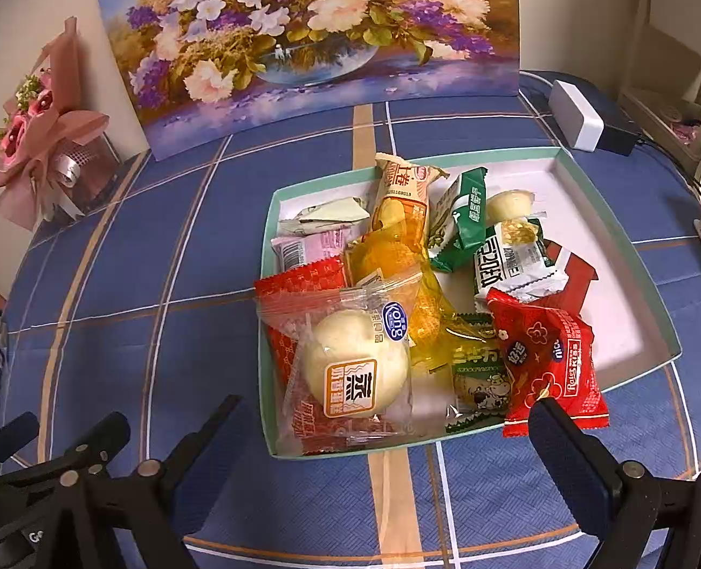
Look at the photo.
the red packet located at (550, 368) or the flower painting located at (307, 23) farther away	The flower painting
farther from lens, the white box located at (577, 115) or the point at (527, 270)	The white box located at (577, 115)
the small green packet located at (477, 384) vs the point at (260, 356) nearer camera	The small green packet located at (477, 384)
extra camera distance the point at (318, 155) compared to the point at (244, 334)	9.5 cm
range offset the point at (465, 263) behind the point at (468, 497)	6.9 cm
